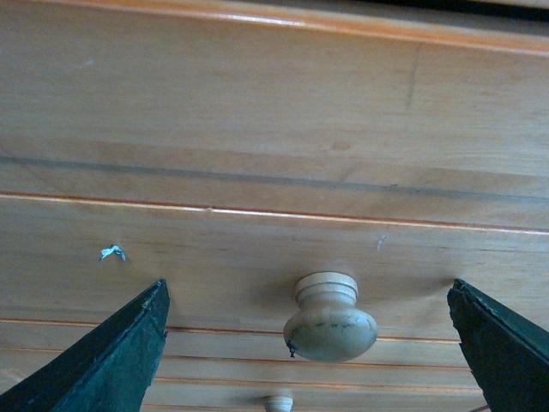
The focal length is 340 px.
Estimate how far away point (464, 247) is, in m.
0.090
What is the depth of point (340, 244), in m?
0.088
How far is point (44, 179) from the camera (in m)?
0.072
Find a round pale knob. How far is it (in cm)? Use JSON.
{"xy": [330, 320], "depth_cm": 8.5}
